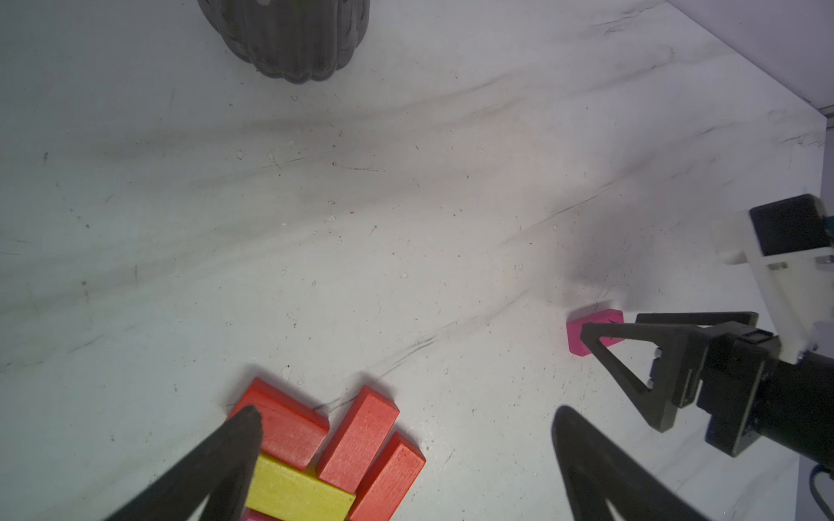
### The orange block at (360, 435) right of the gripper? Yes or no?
No.

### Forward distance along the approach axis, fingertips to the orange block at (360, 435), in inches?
~2.7 inches.

